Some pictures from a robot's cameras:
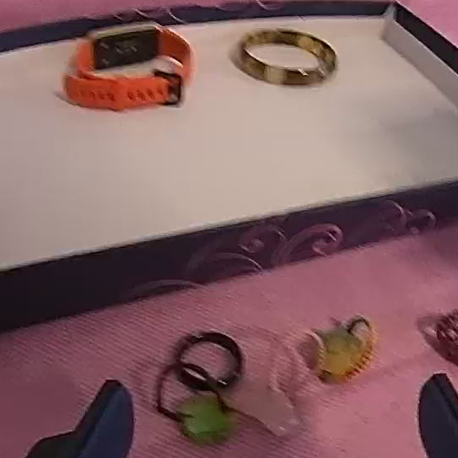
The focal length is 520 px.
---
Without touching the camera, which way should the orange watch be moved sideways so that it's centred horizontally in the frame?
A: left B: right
B: right
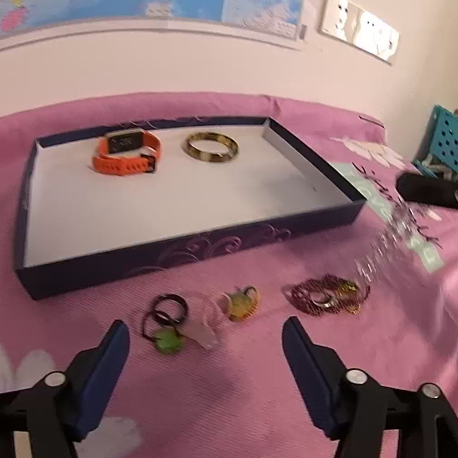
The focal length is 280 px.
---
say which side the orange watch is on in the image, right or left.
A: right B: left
B: left
